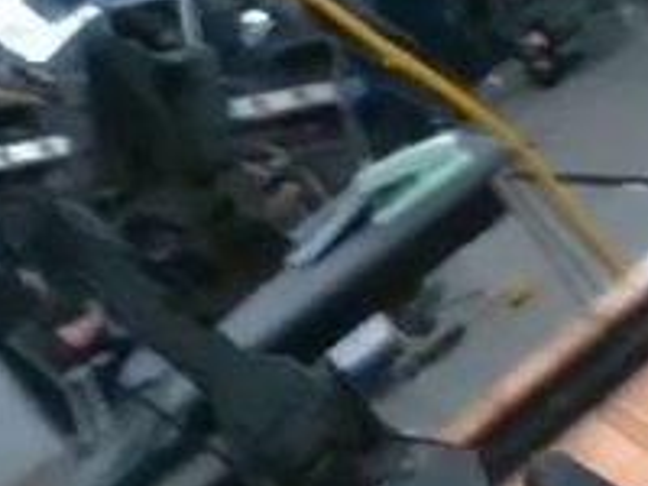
<question>What is the depth value of point 597,76 (meters)?</question>
<answer>5.325 meters</answer>
<question>I want to know how far point 477,442 is from point 555,69. Answer in meters.</question>
<answer>4.613 meters</answer>
<question>Is distance camera to point 341,484 smaller than 2 meters? (Y/N)</question>
<answer>Y</answer>
<question>Which is further off, point 354,254 or point 620,315?</question>
<answer>point 354,254</answer>
<question>Order point 555,69 and point 477,442 by distance to the camera: which is closest?</question>
<answer>point 477,442</answer>
